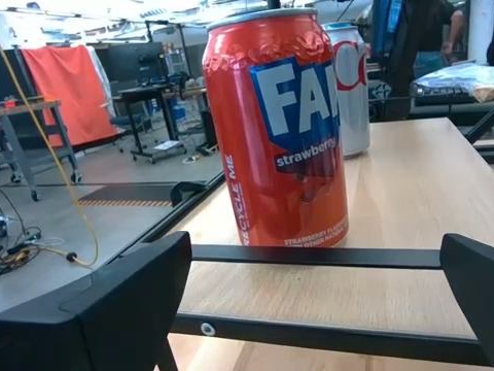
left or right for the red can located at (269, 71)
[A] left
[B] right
[A] left
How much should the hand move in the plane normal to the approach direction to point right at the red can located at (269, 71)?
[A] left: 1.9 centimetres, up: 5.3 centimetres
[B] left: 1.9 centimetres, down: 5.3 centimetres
[A] left: 1.9 centimetres, up: 5.3 centimetres
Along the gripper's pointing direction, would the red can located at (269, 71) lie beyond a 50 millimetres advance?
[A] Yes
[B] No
[A] Yes
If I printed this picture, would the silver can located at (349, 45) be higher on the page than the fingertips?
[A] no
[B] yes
[B] yes
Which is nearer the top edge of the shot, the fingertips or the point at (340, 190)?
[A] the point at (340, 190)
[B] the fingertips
[A] the point at (340, 190)
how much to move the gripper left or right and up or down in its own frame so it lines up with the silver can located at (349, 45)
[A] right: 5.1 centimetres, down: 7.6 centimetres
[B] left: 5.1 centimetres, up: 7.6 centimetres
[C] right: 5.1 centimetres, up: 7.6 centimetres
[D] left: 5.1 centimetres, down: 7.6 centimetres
[C] right: 5.1 centimetres, up: 7.6 centimetres
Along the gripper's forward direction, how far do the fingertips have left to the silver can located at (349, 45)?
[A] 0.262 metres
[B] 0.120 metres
[A] 0.262 metres
